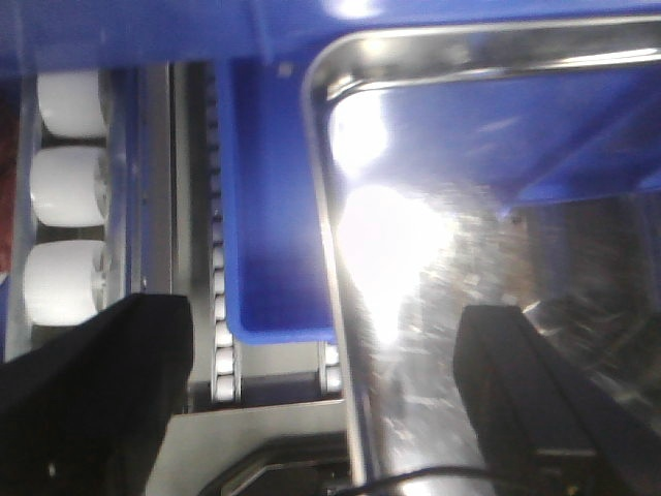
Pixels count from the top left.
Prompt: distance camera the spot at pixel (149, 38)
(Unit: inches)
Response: It's 8.3 in away.

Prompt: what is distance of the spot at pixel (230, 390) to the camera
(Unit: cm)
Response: I'd say 74.7 cm.

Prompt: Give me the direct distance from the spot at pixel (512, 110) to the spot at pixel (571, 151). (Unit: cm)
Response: Roughly 5.7 cm.

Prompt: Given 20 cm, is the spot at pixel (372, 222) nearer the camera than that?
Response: No.

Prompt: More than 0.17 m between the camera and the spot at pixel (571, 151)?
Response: Yes.

